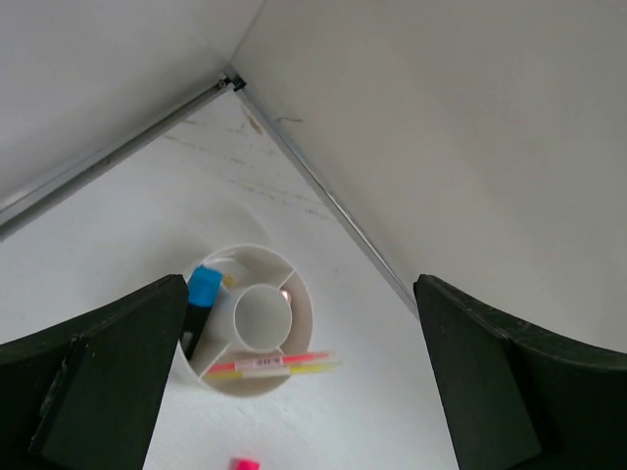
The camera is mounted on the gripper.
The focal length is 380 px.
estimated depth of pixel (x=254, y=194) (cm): 52
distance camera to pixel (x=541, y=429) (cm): 7
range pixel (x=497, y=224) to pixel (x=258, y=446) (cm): 40
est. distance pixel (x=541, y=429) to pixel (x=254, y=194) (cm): 47
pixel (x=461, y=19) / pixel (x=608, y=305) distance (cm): 39
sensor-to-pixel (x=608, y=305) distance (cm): 47
